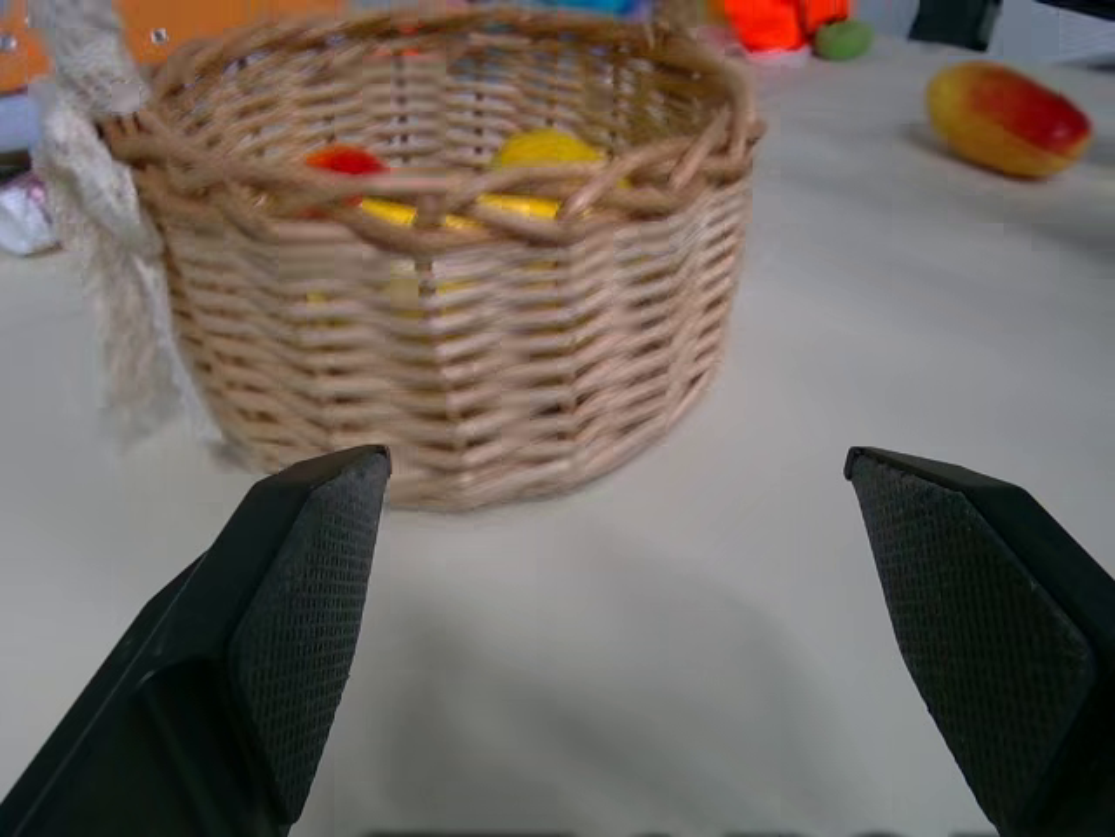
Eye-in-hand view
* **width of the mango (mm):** 60
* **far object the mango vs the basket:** mango
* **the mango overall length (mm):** 102
